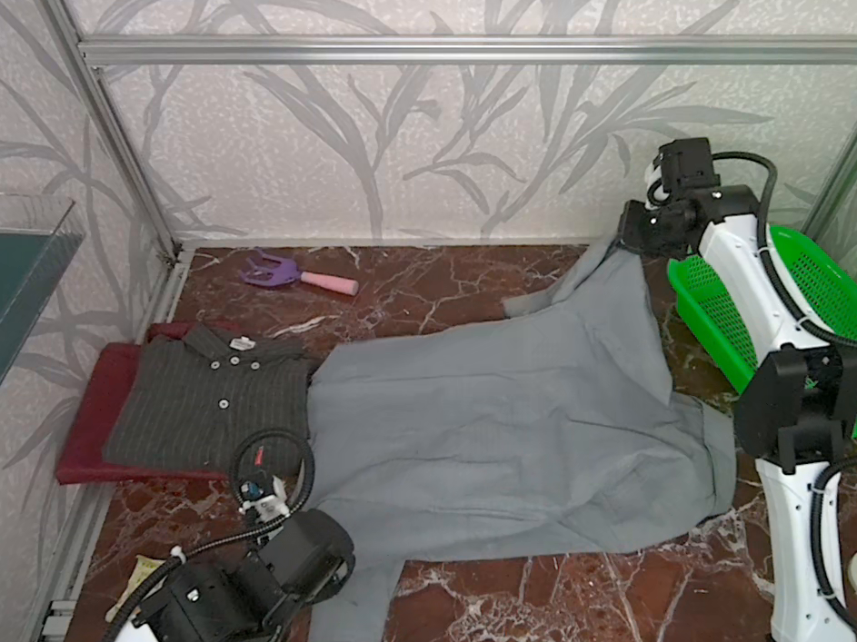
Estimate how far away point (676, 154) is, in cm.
83.3
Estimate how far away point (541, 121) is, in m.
1.101
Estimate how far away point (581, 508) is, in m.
0.893
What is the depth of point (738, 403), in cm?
68.9
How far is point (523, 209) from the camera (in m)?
1.242
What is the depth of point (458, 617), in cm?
83.3
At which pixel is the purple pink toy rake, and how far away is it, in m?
(274, 271), 1.213 m
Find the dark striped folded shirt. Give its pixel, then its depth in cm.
(203, 396), 96.7 cm
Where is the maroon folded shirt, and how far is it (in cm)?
(102, 390), 102.1 cm
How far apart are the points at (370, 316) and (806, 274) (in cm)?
74.2
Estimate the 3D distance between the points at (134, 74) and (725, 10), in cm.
88.0
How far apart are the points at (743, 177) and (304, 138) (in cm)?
77.0
